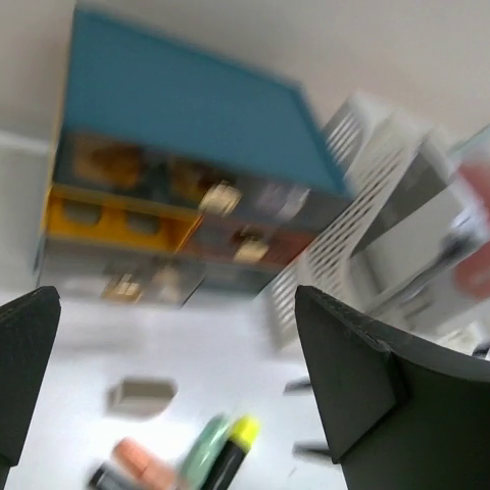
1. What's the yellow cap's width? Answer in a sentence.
My estimate is 0.029m.
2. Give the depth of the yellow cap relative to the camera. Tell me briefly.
Around 0.467m.
